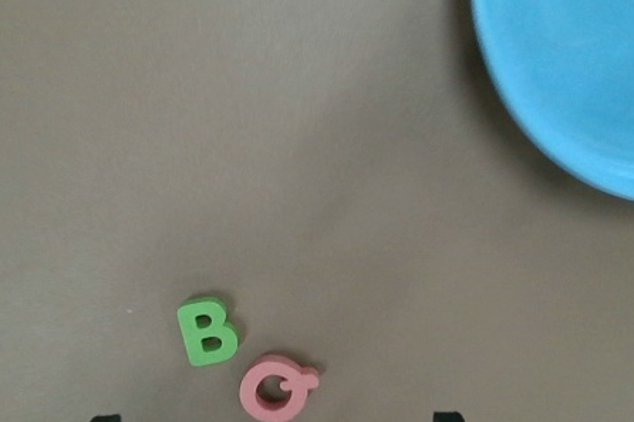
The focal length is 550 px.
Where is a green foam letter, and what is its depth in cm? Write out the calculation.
Location: (212, 340)
Edge pixels: (200, 297), (216, 363)
Span in the image = sqrt((216 - 200)^2 + (363 - 297)^2) = 68 px
Real span ≈ 3.3 cm
Depth = focal length * real span / span in the image = 550 * 3.3 / 68 = 26.7 cm
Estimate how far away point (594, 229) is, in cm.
26.4
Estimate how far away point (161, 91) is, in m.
0.246
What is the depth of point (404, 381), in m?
0.276
